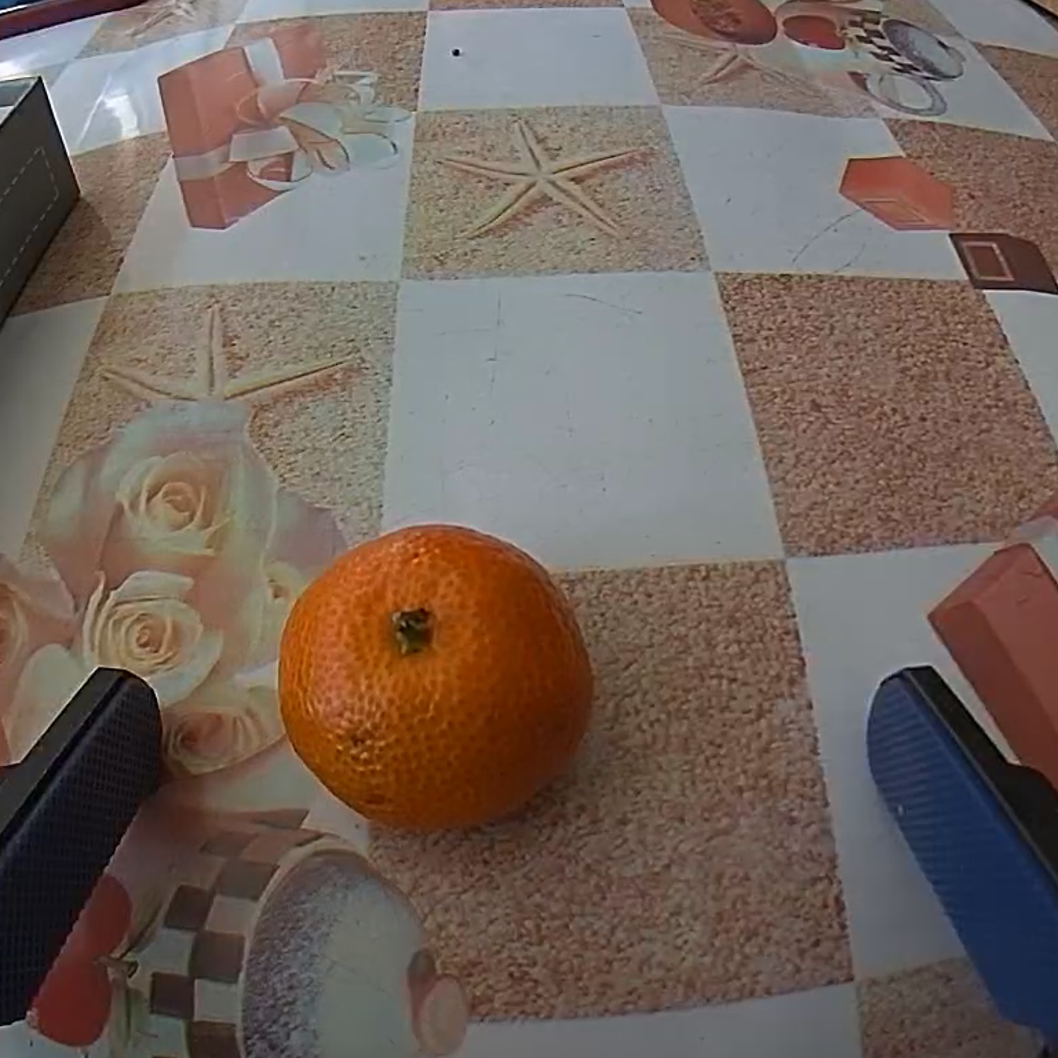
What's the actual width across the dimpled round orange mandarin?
36 mm
